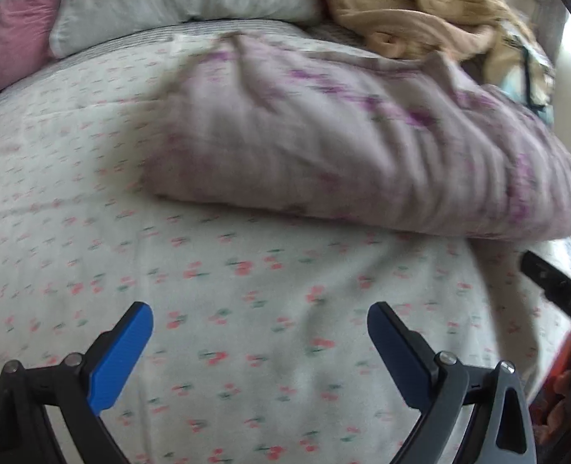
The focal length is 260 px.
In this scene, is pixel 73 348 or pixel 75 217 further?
pixel 75 217

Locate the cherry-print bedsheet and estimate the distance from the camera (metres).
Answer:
(61,187), 0.214 metres

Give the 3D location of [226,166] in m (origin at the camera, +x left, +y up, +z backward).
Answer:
(0.046, 0.051, -0.193)

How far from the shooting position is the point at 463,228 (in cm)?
21.7

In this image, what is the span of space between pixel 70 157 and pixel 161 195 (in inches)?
6.41

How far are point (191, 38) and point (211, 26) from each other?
0.295 m

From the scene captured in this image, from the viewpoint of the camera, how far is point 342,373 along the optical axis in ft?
0.538

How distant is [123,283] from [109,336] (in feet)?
0.405

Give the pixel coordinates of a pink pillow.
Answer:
[16, 29]

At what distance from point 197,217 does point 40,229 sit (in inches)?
7.61

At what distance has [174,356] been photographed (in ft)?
0.500

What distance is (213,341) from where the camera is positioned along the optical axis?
0.163 m

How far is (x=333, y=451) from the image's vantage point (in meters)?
0.130

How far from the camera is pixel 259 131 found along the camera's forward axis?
0.188 m

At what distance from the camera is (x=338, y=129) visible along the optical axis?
19.3 cm

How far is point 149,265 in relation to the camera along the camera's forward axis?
0.188 meters

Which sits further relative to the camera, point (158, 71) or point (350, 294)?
point (158, 71)

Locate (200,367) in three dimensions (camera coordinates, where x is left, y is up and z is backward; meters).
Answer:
(0.056, -0.092, -0.151)

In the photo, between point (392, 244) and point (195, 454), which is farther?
point (392, 244)
